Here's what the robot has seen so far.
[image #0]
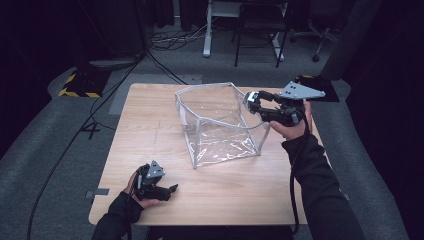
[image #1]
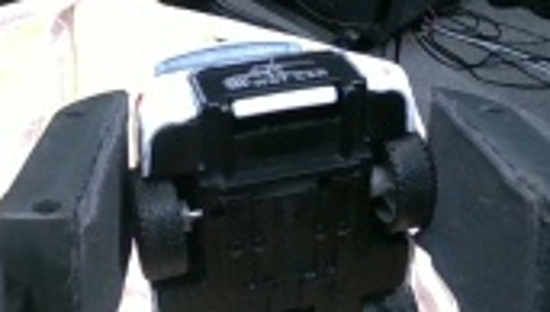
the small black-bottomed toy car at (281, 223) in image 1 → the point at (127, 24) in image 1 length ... 28.9 cm
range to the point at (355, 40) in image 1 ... 173.1 cm
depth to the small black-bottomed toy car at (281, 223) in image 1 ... 9.4 cm
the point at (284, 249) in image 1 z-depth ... 9.6 cm
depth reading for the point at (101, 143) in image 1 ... 8.8 cm
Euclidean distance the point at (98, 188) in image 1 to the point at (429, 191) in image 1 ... 4.4 cm
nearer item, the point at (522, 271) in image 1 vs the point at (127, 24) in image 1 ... The point at (522, 271) in image 1
